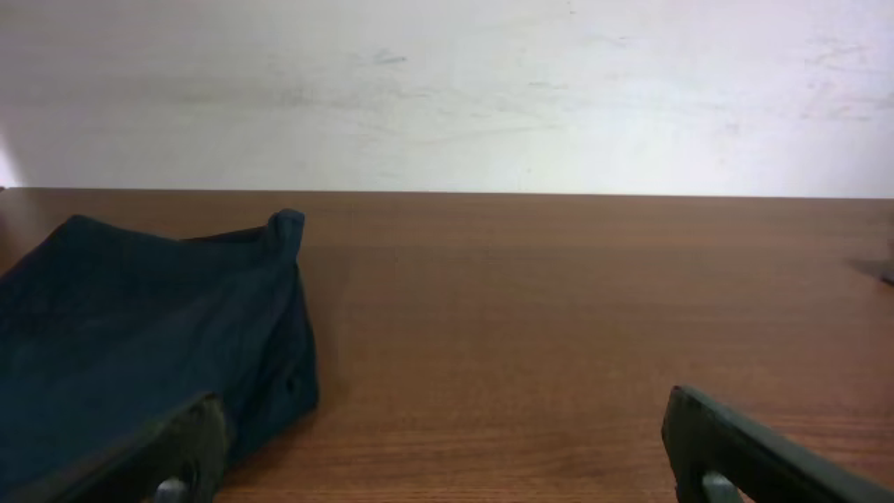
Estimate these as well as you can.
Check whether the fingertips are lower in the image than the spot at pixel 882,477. no
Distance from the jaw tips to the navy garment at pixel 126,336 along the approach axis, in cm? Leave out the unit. 15.5
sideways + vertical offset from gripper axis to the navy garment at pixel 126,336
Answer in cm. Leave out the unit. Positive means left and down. (19.9, 9.6)
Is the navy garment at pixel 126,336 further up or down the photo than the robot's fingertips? up
